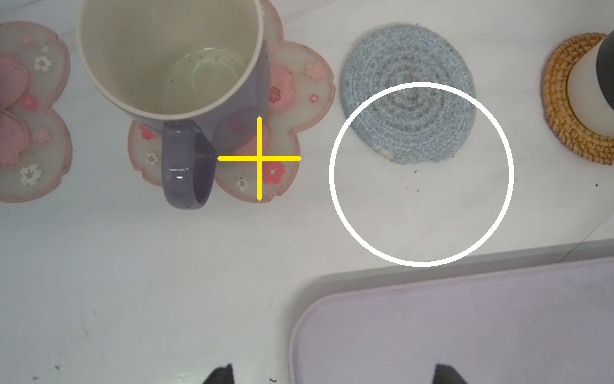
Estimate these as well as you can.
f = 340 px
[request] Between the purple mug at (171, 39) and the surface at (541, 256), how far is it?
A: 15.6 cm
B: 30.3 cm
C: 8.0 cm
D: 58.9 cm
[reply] B
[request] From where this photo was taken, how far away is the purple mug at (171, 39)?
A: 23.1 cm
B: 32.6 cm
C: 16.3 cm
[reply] A
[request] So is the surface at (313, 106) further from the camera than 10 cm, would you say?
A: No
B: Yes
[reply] B
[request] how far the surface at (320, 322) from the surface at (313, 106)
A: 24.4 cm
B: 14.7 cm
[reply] B
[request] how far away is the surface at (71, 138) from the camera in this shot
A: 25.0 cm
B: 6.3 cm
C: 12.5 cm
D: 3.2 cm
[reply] A
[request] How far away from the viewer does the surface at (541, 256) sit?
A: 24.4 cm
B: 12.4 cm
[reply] A
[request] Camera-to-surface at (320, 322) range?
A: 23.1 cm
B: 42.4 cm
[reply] A
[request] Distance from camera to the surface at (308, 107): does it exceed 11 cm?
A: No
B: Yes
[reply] B
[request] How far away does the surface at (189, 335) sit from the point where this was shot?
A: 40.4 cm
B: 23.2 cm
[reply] B
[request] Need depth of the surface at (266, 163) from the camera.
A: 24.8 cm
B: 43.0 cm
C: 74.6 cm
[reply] A
